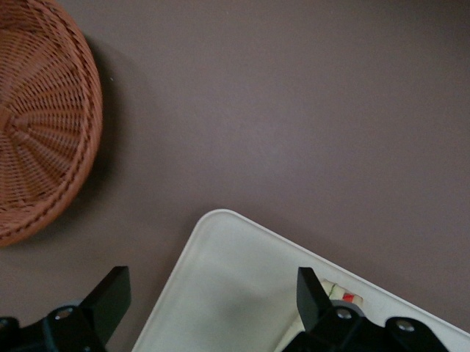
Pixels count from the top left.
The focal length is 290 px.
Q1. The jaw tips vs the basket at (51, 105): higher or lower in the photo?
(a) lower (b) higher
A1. (a)

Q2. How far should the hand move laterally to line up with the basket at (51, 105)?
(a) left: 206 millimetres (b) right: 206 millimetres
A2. (a)

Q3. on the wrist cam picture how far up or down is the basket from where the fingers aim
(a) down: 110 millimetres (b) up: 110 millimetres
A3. (b)

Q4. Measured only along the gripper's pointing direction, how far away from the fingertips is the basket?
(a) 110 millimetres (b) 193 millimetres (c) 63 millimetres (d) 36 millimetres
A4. (b)

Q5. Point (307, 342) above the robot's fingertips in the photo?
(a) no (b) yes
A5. (a)

